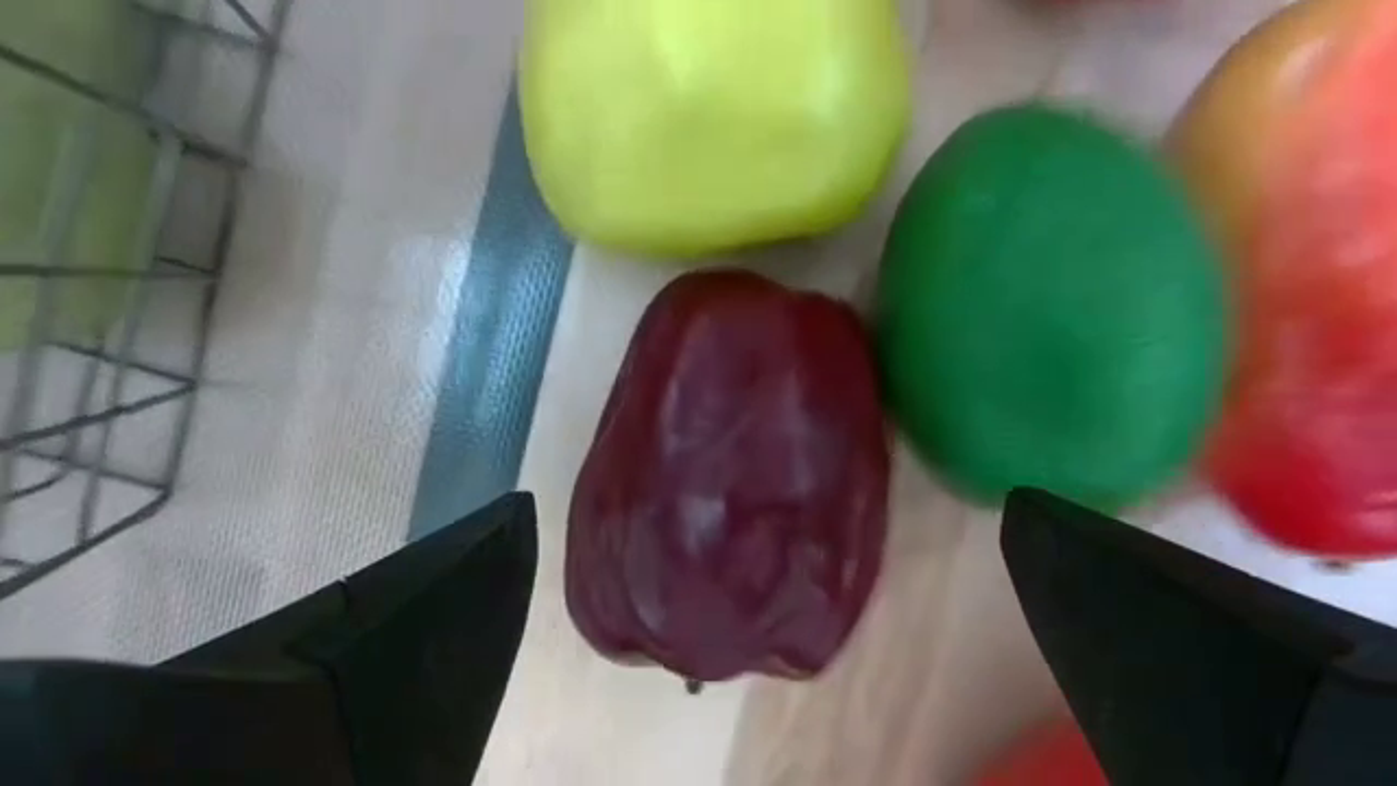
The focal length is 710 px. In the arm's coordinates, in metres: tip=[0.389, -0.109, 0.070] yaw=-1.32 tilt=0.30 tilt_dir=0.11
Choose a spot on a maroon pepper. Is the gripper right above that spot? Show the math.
Maroon pepper: pixel (732, 474)
Going straight down, the gripper lands at: (757, 501)
Gap right in the picture ~ -0.005 m
Gap up in the picture ~ 0.005 m
Picture right, in the arm's axes = (cos(yaw), sin(yaw)) = (cos(-1.32), sin(-1.32)) = (0.248, -0.969)
Picture up, in the arm's axes = (-sin(yaw), cos(yaw)) = (0.969, 0.248)
Move = gap right * picture right + gap up * picture up = -0.005 * (0.248, -0.969) + 0.005 * (0.969, 0.248) = (0.004, 0.006) m
Target = tip + move = (0.389, -0.109) + (0.004, 0.006) = (0.393, -0.103) m
Length of the move = sqrt(0.004**2 + 0.006**2) = 0.007 m
Lined up (within 0.02 m)? 0.007 < 0.02, so yes
